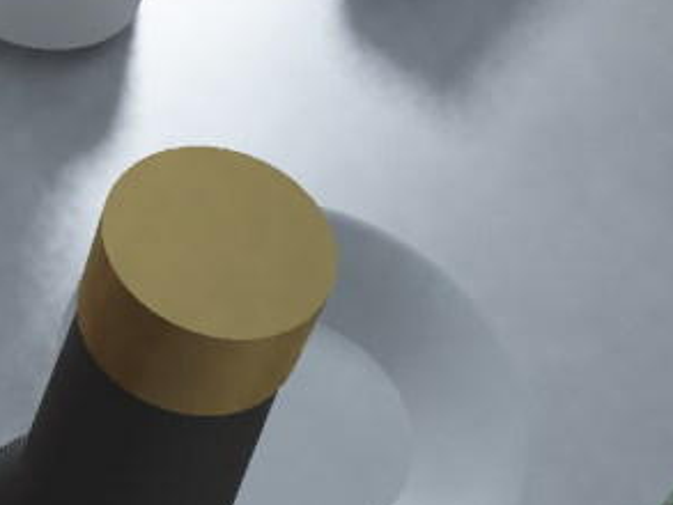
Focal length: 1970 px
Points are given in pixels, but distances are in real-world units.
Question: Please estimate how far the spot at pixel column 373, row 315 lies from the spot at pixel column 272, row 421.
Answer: 2.1 in.

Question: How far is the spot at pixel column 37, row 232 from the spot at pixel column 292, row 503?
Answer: 4.7 in.

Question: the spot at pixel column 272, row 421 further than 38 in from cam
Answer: Nope.

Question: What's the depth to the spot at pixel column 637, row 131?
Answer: 28.4 in.

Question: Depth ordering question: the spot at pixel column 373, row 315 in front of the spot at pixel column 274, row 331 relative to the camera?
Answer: Nope.

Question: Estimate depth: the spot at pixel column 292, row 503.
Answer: 22.8 in.

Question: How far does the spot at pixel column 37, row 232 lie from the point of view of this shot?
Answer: 24.3 in.

